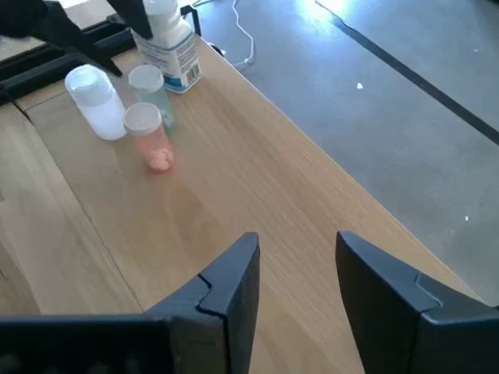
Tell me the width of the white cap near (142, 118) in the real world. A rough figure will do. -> 27 mm
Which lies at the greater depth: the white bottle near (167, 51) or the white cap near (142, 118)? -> the white bottle
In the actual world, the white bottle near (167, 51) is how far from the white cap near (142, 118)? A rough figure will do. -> 86 mm
